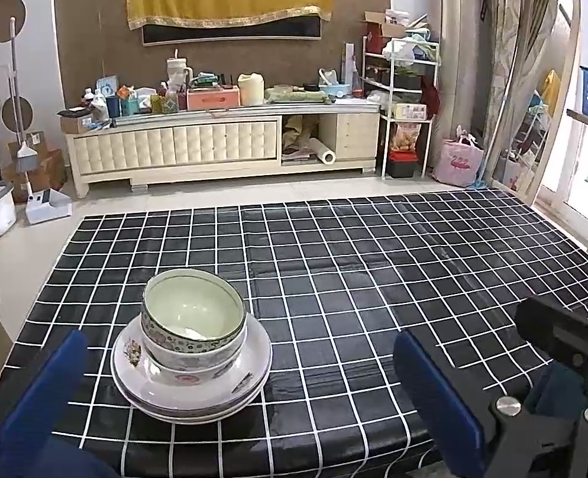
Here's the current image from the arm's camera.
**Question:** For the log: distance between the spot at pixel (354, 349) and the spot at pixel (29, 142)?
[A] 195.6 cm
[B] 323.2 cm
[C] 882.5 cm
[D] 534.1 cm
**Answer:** [A] 195.6 cm

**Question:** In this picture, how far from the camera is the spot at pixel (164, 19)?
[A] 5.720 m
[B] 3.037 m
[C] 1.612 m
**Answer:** [C] 1.612 m

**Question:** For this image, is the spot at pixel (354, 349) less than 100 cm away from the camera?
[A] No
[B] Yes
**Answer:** [B] Yes

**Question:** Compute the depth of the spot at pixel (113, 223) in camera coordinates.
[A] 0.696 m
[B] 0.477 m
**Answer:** [A] 0.696 m

